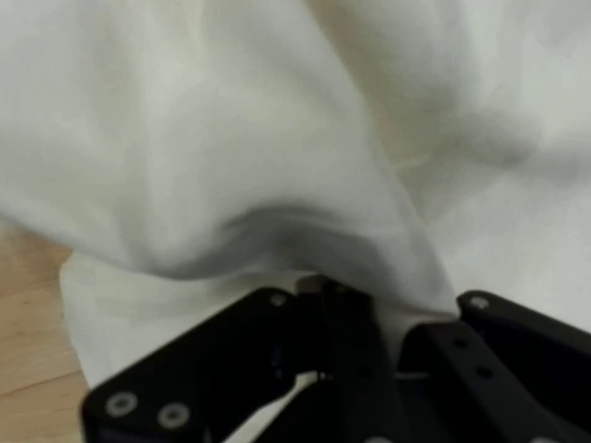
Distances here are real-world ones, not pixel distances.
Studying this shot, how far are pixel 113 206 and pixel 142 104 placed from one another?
0.123ft

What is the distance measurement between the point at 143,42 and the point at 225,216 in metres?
0.06

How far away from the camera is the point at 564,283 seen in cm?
20.2

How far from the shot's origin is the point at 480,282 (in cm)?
19.6

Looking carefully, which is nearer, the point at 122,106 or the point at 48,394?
the point at 122,106

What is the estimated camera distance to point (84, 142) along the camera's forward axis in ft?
0.50

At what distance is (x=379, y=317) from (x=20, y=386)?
16.8 cm

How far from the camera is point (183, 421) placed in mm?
84

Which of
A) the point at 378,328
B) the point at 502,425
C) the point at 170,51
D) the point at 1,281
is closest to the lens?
the point at 502,425

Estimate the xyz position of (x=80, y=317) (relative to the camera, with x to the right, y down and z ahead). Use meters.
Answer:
(-0.090, 0.040, 0.184)

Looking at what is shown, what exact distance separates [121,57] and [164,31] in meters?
0.02

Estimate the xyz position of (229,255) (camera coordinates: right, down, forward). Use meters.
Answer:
(-0.023, 0.012, 0.157)

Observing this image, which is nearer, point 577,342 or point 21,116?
point 577,342

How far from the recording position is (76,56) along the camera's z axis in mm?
142

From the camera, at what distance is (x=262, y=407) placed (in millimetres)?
115

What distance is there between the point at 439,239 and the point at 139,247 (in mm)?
119

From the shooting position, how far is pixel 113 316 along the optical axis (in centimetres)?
18.3

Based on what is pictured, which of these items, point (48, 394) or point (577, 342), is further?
point (48, 394)

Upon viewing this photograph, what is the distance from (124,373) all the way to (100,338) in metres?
0.11

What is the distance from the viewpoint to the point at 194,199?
0.495 feet

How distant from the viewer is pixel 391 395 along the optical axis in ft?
0.26

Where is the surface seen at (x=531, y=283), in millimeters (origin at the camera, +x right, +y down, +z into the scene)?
(100, 26, 199)

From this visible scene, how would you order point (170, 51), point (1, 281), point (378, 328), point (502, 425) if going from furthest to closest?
point (1, 281) → point (170, 51) → point (378, 328) → point (502, 425)
